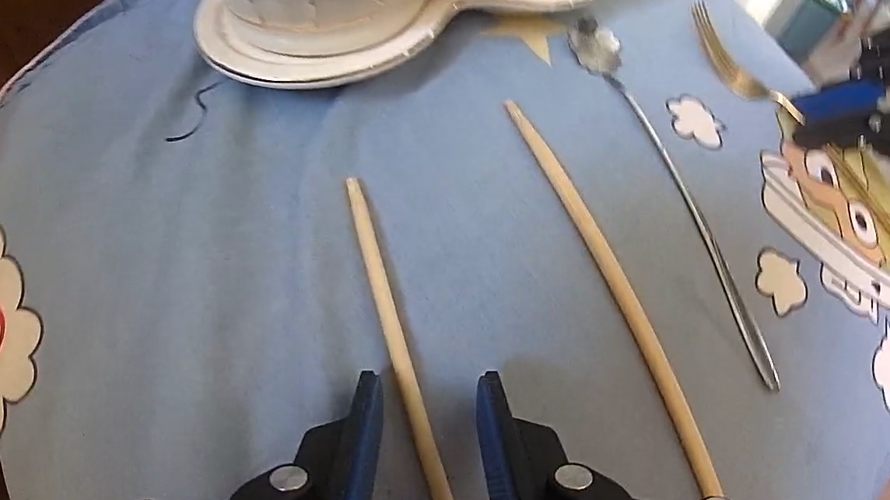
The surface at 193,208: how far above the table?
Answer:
It's 0.0 cm up.
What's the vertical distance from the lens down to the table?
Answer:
It's 12.9 cm up.
